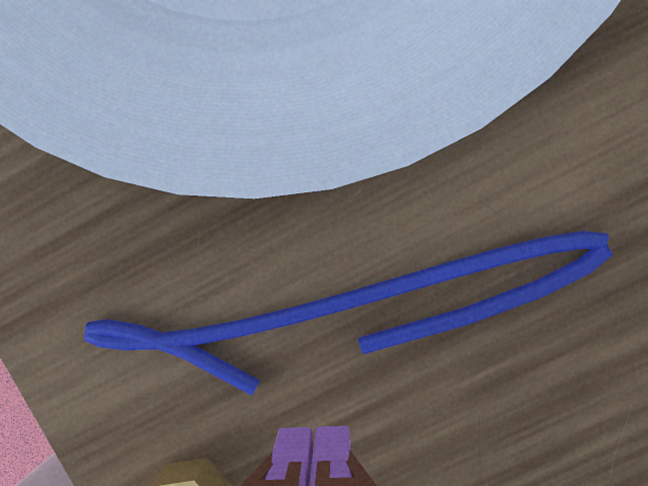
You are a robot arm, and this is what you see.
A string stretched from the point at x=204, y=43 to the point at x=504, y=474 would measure 17.3 cm.
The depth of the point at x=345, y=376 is 15.4 cm.
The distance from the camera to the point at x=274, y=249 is 15.1 cm.
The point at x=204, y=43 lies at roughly 14.1 cm from the camera.
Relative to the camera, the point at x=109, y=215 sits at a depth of 15.4 cm.
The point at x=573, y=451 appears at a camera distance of 15.1 cm.
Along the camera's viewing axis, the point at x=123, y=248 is 15.4 cm out.
